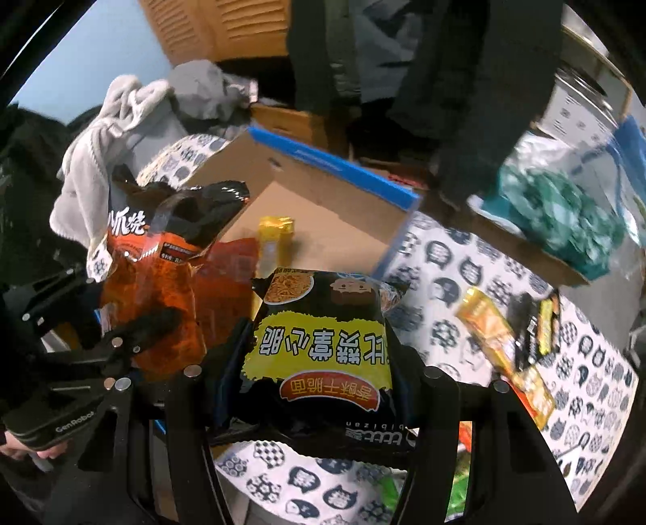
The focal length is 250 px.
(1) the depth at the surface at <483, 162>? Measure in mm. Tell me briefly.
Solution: The surface at <483, 162> sits 287 mm from the camera.
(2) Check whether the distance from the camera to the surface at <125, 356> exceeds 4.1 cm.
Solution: yes
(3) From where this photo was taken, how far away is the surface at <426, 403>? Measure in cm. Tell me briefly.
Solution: The surface at <426, 403> is at a depth of 6.3 cm.
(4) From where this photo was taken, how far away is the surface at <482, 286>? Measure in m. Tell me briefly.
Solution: In this image, the depth of the surface at <482, 286> is roughly 0.255 m.
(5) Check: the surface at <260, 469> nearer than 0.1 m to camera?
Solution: no
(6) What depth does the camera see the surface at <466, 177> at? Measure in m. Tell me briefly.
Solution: The surface at <466, 177> sits 0.327 m from the camera.
